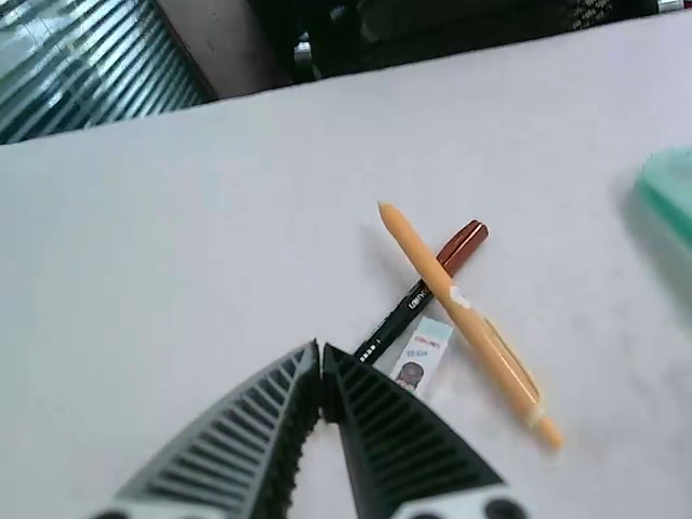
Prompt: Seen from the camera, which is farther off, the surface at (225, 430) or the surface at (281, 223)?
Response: surface at (281, 223)

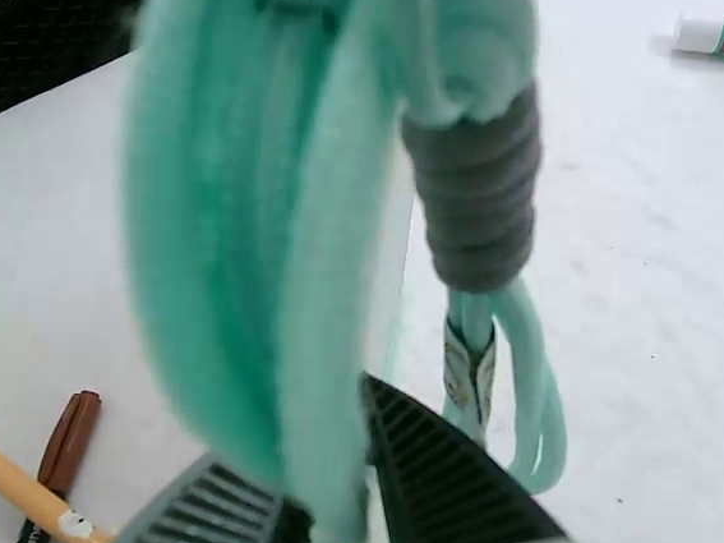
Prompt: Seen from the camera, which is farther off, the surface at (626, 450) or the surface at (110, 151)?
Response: surface at (110, 151)

